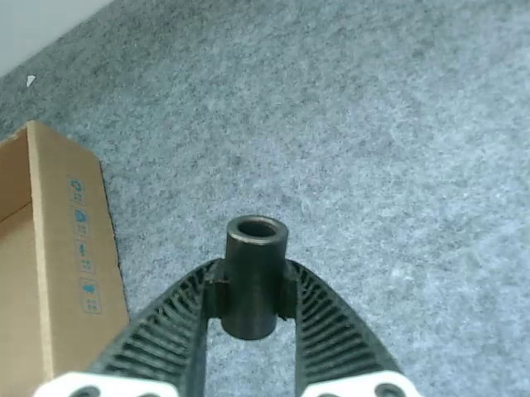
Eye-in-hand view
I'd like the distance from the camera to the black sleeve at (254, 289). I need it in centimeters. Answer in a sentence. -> The black sleeve at (254, 289) appears at a camera distance of 11.1 cm.
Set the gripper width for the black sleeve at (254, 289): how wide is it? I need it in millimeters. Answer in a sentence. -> A grasp on the black sleeve at (254, 289) requires a jaw opening of about 24 mm.
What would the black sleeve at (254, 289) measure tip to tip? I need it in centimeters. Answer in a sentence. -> In the real world, the longest dimension of the black sleeve at (254, 289) is about 3.9 cm.
